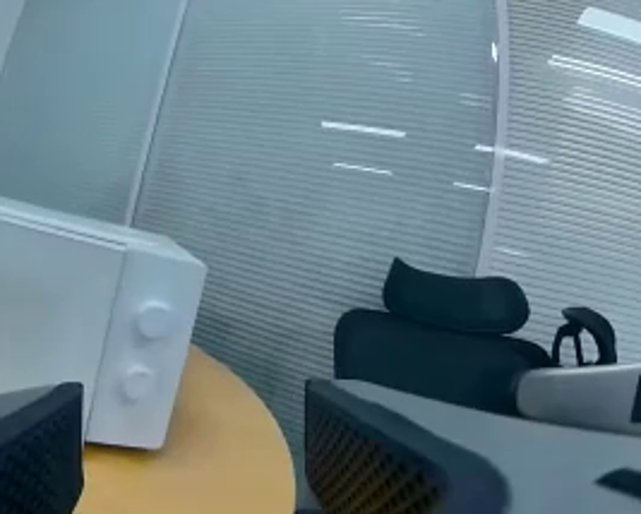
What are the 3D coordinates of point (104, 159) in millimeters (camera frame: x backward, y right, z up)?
(-1111, -765, 346)

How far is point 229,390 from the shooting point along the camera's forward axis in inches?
26.12

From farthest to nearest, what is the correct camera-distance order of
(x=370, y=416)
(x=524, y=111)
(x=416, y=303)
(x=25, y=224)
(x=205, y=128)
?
(x=205, y=128) → (x=524, y=111) → (x=416, y=303) → (x=25, y=224) → (x=370, y=416)

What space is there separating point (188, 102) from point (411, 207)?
0.783 metres

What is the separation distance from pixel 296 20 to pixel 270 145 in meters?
0.439

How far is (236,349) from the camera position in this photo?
106.4cm

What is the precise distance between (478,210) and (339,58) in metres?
0.590

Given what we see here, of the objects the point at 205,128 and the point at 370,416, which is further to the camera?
the point at 205,128

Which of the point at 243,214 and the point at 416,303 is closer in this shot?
the point at 416,303

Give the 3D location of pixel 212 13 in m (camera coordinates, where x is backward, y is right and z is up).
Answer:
(-1.077, -0.338, 0.870)

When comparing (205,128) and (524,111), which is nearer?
(524,111)

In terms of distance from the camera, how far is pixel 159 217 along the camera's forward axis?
1.096 metres

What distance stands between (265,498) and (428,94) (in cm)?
102.6

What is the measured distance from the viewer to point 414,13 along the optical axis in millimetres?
1009

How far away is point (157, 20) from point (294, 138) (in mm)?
747

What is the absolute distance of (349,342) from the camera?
2.536 ft

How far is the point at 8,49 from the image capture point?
3.865ft

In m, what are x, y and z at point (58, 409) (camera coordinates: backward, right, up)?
(-0.068, -0.058, -0.039)

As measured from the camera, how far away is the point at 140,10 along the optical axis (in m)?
1.104

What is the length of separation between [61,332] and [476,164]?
102.8 cm

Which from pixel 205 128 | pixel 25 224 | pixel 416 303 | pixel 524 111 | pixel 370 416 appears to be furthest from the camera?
pixel 205 128

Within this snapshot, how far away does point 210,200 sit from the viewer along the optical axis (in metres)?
1.079

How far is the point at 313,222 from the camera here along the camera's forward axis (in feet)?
3.429
